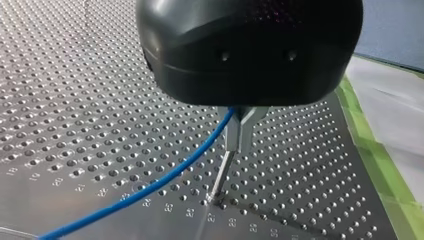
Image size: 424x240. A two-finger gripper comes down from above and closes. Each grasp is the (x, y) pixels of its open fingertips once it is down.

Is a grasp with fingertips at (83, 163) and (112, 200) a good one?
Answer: No

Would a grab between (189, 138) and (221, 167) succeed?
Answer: Yes

